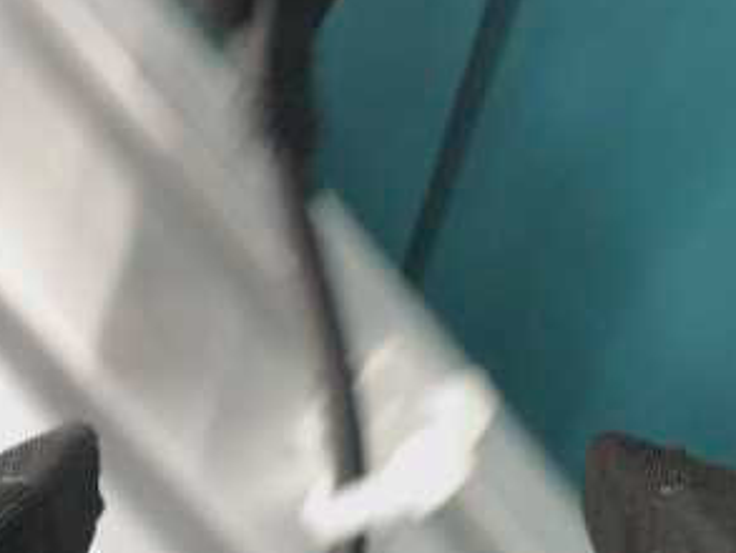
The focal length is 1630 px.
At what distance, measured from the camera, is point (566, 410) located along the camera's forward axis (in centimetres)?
27.8

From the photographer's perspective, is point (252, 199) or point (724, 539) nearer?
point (724, 539)

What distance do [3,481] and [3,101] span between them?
0.380ft

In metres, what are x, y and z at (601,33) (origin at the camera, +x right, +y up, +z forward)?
(0.039, 0.040, 0.276)

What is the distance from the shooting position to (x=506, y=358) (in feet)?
0.90

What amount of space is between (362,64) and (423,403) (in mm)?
56

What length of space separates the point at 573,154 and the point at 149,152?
0.243ft

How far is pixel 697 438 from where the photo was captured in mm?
283

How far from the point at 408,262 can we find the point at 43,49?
69 mm

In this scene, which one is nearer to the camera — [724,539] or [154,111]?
[724,539]

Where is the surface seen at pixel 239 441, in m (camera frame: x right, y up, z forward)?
(-0.019, -0.025, 0.247)

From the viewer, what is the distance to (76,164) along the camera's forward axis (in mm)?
243

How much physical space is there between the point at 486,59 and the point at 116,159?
66mm

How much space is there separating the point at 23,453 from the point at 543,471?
0.14 meters

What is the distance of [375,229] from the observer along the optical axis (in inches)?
10.58

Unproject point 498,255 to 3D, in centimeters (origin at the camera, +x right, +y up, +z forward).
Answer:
(2.2, 0.3, 27.4)

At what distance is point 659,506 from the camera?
0.14 m

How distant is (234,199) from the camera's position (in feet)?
0.81

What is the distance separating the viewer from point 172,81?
24.3cm

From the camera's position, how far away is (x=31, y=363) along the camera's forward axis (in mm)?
243
